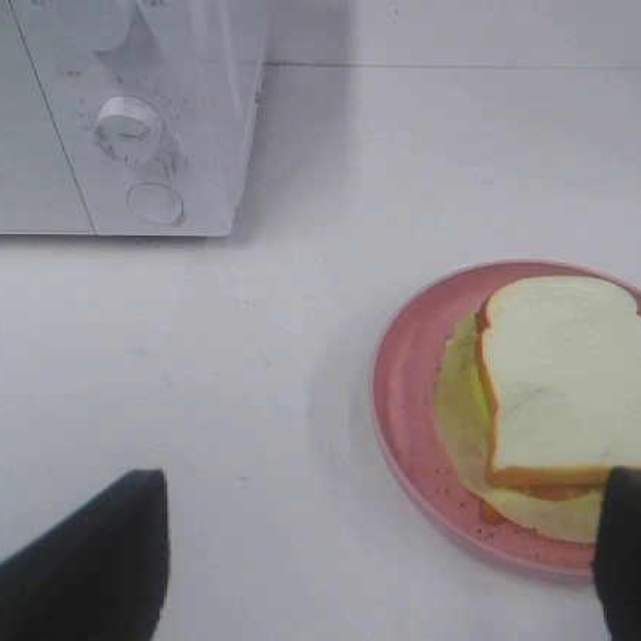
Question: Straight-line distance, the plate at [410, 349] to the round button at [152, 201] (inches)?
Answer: roughly 7.7 inches

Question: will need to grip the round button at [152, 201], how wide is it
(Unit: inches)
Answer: roughly 1.4 inches

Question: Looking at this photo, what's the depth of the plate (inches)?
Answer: roughly 18.2 inches

